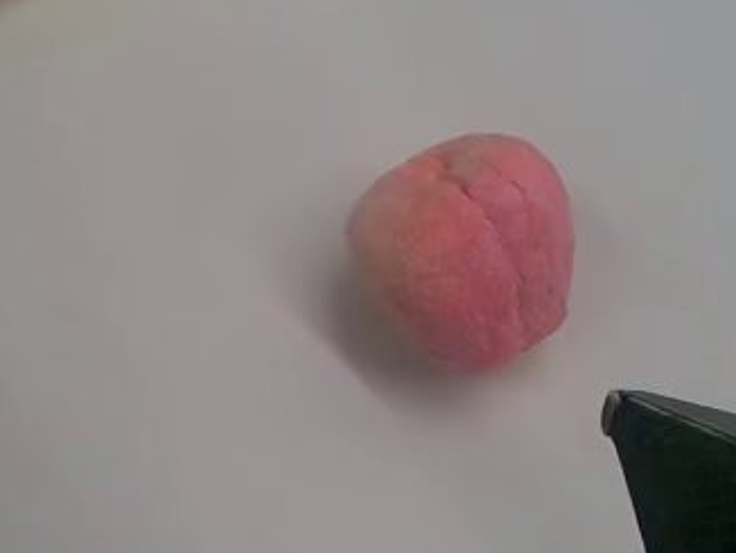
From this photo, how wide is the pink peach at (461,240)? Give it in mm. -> 58
